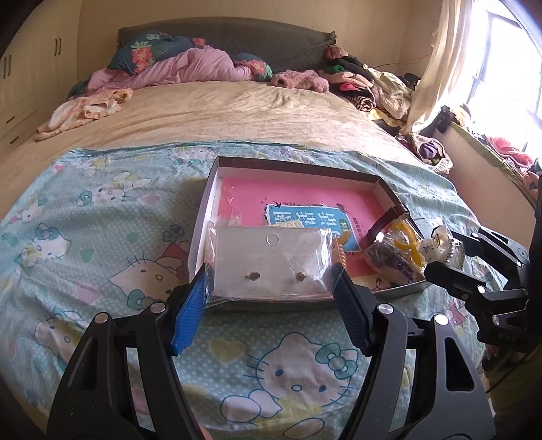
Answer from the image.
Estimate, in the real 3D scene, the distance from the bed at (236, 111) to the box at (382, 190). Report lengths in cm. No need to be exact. approx. 53 cm
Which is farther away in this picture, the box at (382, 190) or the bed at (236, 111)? the bed
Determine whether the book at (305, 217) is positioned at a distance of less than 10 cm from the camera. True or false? false
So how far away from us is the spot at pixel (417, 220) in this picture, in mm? approx. 330 mm
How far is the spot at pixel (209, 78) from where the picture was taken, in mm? approx. 1113 mm
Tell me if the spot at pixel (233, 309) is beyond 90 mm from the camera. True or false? true
